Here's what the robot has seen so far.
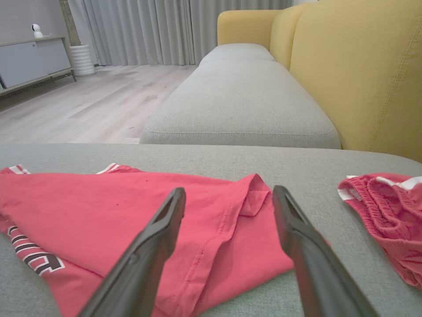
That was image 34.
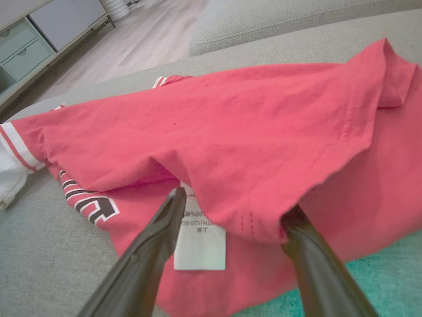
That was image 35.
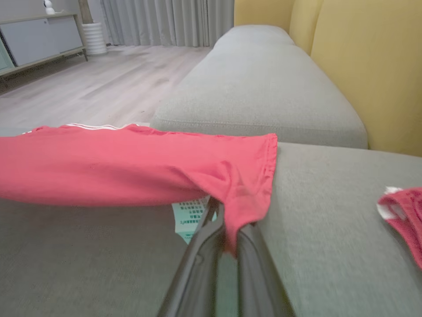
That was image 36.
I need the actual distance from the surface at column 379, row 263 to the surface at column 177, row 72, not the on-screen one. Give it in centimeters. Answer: Around 228.8 cm
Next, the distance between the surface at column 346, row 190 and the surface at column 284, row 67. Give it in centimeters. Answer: Around 67.2 cm
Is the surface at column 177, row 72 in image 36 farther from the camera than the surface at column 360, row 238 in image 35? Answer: Yes
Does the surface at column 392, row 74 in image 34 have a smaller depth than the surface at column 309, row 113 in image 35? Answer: No
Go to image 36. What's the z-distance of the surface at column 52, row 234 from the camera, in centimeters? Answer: Around 21.3 cm
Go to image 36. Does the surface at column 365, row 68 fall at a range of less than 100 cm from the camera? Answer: Yes
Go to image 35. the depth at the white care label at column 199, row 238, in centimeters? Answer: Around 10.9 cm
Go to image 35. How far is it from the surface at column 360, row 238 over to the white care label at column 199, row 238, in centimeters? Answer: Around 7.6 cm
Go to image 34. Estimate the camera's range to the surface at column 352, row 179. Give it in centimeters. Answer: Around 24.6 cm
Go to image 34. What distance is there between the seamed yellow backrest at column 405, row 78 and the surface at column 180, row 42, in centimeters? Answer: Around 353.0 cm
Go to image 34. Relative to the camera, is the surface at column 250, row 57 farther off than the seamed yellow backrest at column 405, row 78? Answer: Yes
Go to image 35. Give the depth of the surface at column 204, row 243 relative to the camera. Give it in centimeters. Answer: Around 10.7 cm
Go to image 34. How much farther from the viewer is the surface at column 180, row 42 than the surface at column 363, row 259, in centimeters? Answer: Around 326.0 cm
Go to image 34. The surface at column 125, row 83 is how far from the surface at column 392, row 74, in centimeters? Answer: Around 266.8 cm
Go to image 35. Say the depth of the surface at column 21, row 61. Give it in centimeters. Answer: Around 180.0 cm
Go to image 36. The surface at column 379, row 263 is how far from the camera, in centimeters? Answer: Around 17.2 cm
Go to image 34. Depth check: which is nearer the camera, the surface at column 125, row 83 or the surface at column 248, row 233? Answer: The surface at column 248, row 233
